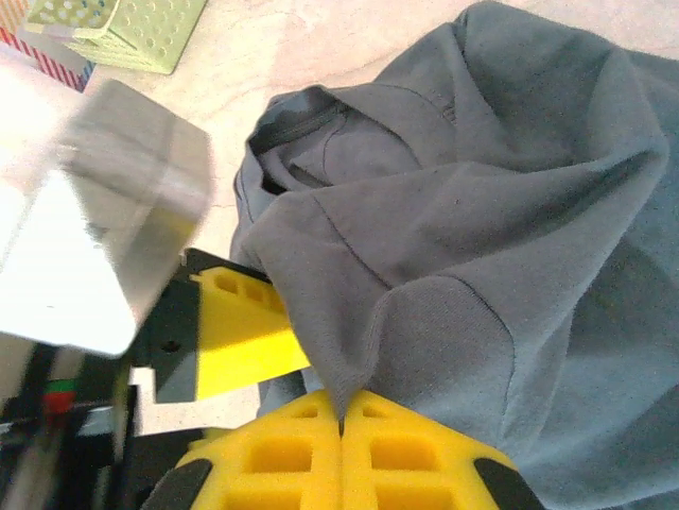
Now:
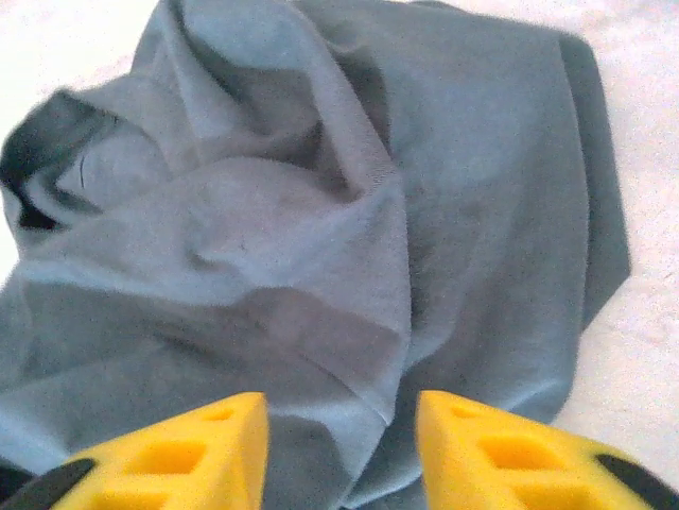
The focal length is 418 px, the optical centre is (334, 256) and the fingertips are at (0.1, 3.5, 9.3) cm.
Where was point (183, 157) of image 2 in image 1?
[435, 157]
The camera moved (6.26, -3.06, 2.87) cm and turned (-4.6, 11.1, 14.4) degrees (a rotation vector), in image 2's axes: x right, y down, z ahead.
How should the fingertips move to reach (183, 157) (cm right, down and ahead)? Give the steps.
Match in image 1: (435, 157)
Lens distortion: small
Corrected for the turn = (435, 157) rotated by (4.6, -11.1, -14.4) degrees = (323, 111)
Disparity in x = 323 - 183 = 140 px
Pixels from centre = 323 - 334 = -11 px
Depth = (focal length * move right - pixels from centre * move ahead) / disparity = (418 * 6.26 - (-11) * 2.87) / 140 = (2616.68 - (-31.57)) / 140 = 2648.25 / 140 = 18.9 cm
Right of the camera = (x - centre x) * depth / focal length = (183 - 334) * 18.9 / 418 = -6.8 cm
Down from the camera = (y - centre y) * depth / focal length = (157 - 256) * 18.9 / 418 = -4.5 cm
From the fingertips = (right, down, depth) - fingertips = (-6.8, -4.5, 18.9) - (0.1, 3.5, 9.3) = (-6.9, -8.0, 9.6) cm
Is that point where the fingertips would close? no
